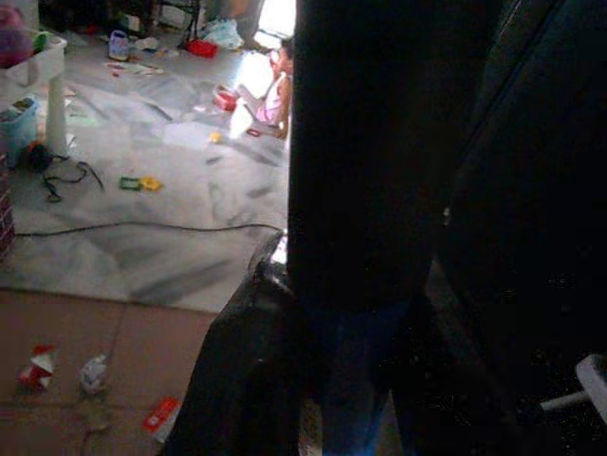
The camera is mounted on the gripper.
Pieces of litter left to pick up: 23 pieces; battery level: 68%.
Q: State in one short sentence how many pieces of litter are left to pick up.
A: There are 23 pieces of litter left to pick up.
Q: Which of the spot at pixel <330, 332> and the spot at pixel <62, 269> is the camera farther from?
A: I'd go with the spot at pixel <62, 269>.
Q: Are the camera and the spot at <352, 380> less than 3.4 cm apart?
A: No
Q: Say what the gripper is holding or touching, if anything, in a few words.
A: Unclear; the foreground is too dark
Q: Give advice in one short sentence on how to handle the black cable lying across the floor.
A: Lift the cable gently without yanking it, as it may be plugged in.
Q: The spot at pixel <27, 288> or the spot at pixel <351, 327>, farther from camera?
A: The spot at pixel <27, 288> is farther.
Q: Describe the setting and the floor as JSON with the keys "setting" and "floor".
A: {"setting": "cluttered indoor room in a home", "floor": "grey-and-white marbled floor next to reddish-brown tiles"}
